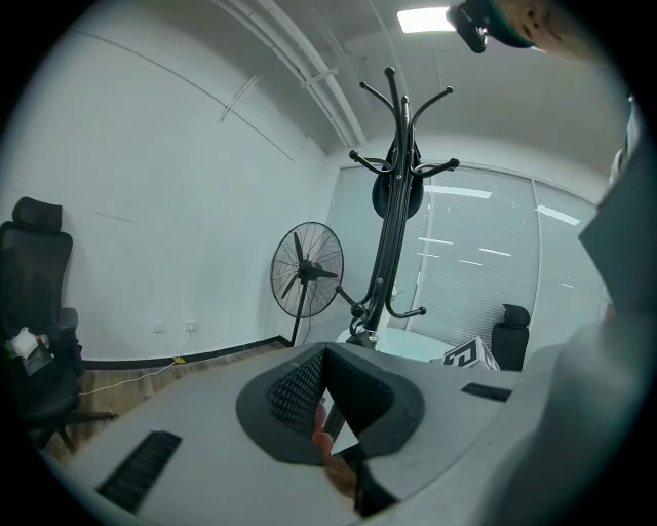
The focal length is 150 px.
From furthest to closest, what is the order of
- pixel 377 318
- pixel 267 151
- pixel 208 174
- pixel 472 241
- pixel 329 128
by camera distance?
pixel 329 128
pixel 267 151
pixel 472 241
pixel 208 174
pixel 377 318

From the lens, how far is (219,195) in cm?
103.8

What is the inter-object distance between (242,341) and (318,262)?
1214 mm

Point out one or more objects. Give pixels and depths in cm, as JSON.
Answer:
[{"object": "rack", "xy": [389, 246], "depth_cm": 31.6}]

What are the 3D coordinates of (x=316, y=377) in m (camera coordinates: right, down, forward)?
(-0.008, 0.069, 0.081)

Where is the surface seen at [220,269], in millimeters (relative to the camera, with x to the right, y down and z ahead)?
(-936, 56, 1169)

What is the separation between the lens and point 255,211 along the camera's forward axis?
135.7cm

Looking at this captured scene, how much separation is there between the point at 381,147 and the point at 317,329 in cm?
235.3

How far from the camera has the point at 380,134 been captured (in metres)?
1.649

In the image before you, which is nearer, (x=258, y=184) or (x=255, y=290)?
(x=258, y=184)

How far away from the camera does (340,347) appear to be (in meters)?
0.094

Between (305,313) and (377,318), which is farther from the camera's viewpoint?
(305,313)

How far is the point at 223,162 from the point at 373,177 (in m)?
1.537

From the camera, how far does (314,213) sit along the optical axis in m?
1.960

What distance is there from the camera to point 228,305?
50.14 inches

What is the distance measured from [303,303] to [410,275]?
0.999 meters

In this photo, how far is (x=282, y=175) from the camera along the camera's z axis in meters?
1.524

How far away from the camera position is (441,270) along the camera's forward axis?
3.906 feet
